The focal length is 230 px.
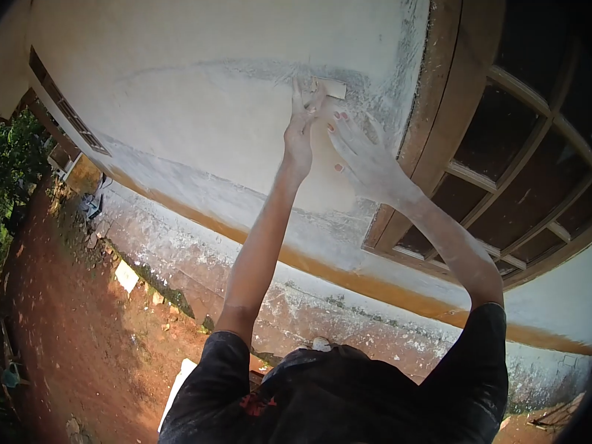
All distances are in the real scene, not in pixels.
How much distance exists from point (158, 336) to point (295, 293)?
138.2 centimetres

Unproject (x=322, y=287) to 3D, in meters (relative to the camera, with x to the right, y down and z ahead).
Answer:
(0.196, 0.471, 1.596)

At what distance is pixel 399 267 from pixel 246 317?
755mm

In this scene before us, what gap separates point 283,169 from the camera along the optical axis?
1.086ft

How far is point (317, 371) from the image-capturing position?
0.42m

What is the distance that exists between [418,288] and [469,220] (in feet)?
2.06

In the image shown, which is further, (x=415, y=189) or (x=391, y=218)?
(x=391, y=218)

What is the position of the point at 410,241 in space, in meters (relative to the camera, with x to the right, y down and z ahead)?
(0.393, 0.065, 0.708)

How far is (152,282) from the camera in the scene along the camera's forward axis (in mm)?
1801

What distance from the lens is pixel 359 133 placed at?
1.155 ft

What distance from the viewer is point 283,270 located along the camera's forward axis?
68.72 inches

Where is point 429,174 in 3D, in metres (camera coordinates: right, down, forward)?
(0.287, -0.102, 0.419)

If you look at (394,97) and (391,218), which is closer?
(394,97)

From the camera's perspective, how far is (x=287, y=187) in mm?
334

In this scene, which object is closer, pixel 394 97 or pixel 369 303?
pixel 394 97

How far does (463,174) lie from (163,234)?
234.0cm

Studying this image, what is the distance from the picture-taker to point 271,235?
348 millimetres

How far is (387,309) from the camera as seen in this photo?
4.857 ft

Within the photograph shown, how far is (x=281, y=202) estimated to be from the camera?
342mm

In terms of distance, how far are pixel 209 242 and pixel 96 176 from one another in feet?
9.19

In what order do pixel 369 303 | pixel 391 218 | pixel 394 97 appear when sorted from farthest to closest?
pixel 369 303 → pixel 391 218 → pixel 394 97

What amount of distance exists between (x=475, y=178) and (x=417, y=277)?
641 millimetres

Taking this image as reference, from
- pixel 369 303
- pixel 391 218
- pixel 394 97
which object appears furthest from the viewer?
pixel 369 303
